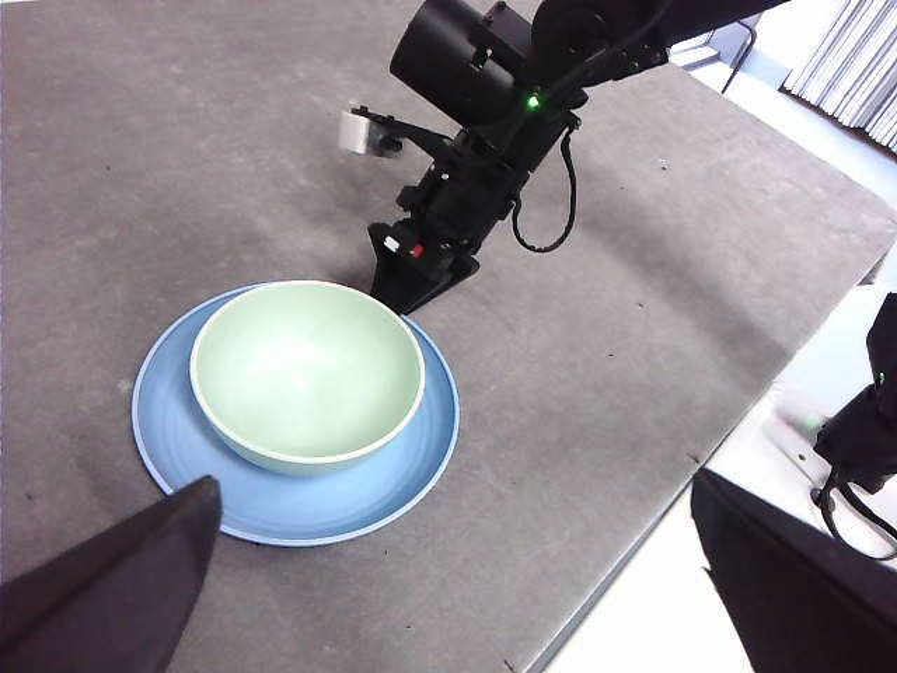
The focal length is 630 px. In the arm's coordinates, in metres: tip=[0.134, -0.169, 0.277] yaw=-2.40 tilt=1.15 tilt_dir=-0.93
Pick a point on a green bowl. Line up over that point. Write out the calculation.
Green bowl: pixel (310, 368)
Going straight down, the gripper lands: below the picture
Error right in the picture ≈ -0.055 m
Error up in the picture ≈ 0.233 m
Picture right, in the arm's axes = (cos(yaw), sin(yaw)) = (cos(-2.40), sin(-2.40)) = (-0.737, -0.675)
Picture up, in the arm's axes = (-sin(yaw), cos(yaw)) = (0.675, -0.737)
Move = error right · picture right + error up · picture up = -0.055 · (-0.737, -0.675) + 0.233 · (0.675, -0.737) = (0.198, -0.135) m
New position = tip + move = (0.134, -0.169) + (0.198, -0.135) = (0.332, -0.304) m
Length of the move = √(0.198² + (-0.135)²) = 0.240 m
Lined up to begin with (within 0.02 m)? 0.240 ≥ 0.02, so no
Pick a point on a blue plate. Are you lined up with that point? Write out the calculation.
Blue plate: pixel (422, 436)
Going straight down, the gripper lands: below the picture
Error right in the picture ≈ 0.027 m
Error up in the picture ≈ 0.189 m
Picture right, in the arm's axes = (cos(yaw), sin(yaw)) = (cos(-2.40), sin(-2.40)) = (-0.737, -0.675)
Picture up, in the arm's axes = (-sin(yaw), cos(yaw)) = (0.675, -0.737)
Move = error right · picture right + error up · picture up = 0.027 · (-0.737, -0.675) + 0.189 · (0.675, -0.737) = (0.108, -0.158) m
New position = tip + move = (0.134, -0.169) + (0.108, -0.158) = (0.242, -0.327) m
Length of the move = √(0.108² + (-0.158)²) = 0.191 m
Lined up (within 0.02 m)? 0.191 ≥ 0.02, so no
